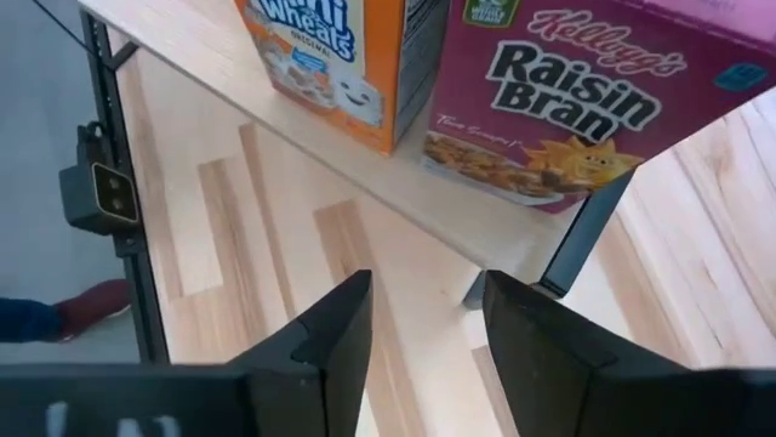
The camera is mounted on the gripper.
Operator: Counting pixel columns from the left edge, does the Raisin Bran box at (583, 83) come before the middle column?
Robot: no
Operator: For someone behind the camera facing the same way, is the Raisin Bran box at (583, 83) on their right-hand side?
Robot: yes
